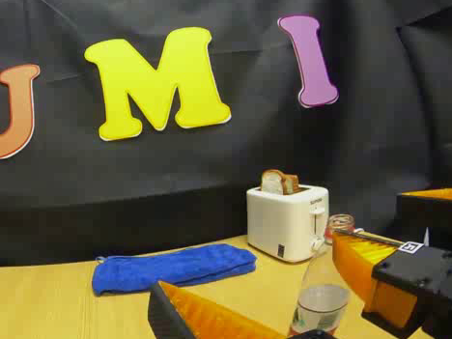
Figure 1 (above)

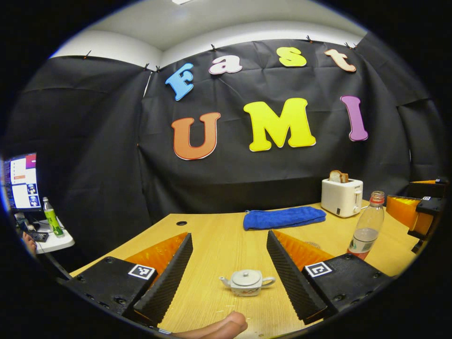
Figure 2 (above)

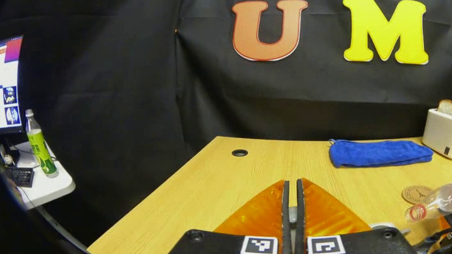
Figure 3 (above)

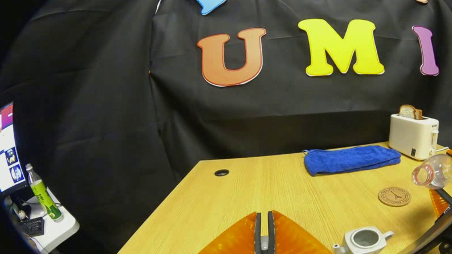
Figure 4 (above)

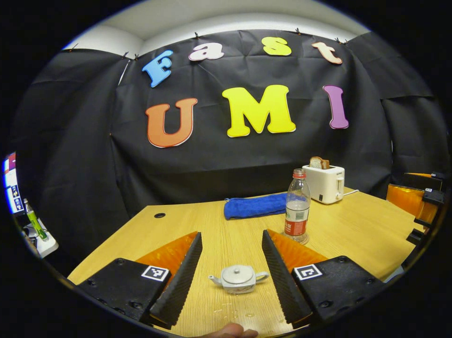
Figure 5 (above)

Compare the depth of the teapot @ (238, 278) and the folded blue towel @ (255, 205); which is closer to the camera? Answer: The teapot.
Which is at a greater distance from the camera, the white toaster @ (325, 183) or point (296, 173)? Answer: The white toaster @ (325, 183).
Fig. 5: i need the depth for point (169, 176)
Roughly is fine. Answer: 0.75 m.
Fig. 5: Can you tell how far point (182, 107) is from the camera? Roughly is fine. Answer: 0.74 m.
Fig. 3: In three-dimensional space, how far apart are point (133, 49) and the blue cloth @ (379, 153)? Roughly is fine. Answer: 0.97 m.
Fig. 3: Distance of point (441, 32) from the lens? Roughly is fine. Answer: 0.36 m.
